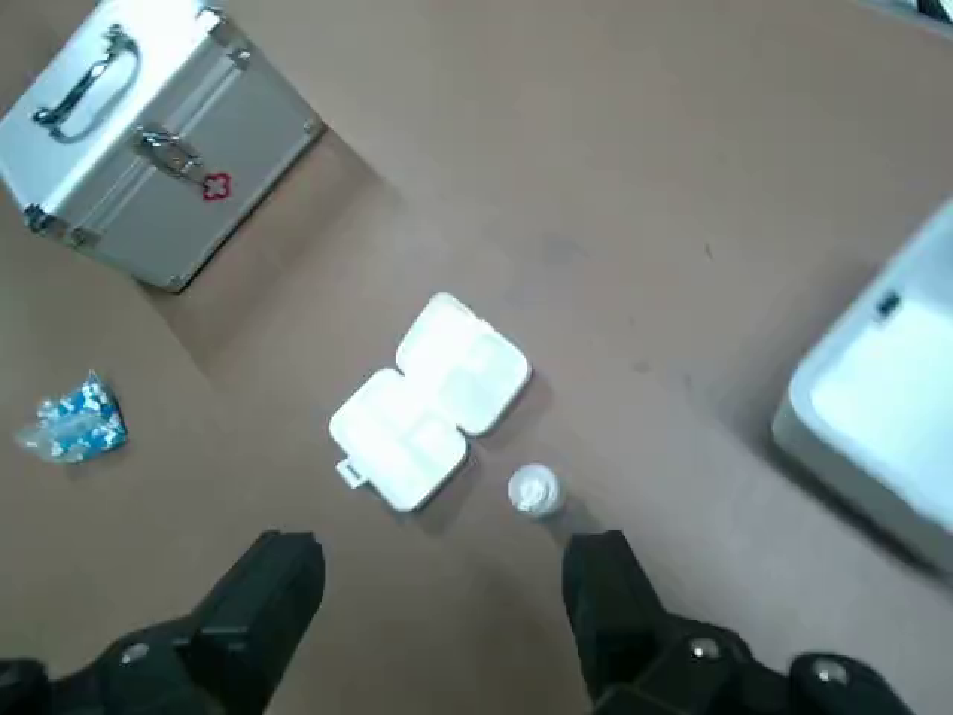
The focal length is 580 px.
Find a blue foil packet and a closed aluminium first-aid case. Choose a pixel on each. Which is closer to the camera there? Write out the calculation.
Blue foil packet: at (73, 422), depth ≈ 57.8 cm
Closed aluminium first-aid case: at (148, 142), depth ≈ 49.2 cm
Depths: 49.2 < 57.8
Closer: closed aluminium first-aid case
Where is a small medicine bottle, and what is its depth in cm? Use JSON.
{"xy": [535, 487], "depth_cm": 38.4}
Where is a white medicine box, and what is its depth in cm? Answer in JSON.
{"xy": [429, 404], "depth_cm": 46.8}
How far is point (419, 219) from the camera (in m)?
0.540
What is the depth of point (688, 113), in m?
0.475
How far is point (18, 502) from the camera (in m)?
0.622
